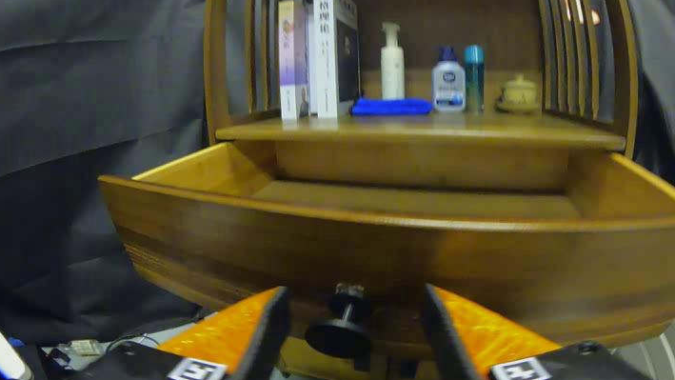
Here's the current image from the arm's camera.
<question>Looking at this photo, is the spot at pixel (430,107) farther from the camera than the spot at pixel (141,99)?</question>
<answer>no</answer>
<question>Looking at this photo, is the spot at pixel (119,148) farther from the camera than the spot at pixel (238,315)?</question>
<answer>yes</answer>
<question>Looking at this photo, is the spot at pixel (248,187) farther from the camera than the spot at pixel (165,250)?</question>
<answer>yes</answer>
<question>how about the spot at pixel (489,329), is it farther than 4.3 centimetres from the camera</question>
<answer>yes</answer>
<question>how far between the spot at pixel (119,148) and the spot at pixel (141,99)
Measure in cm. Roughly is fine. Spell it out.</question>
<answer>eighteen centimetres</answer>
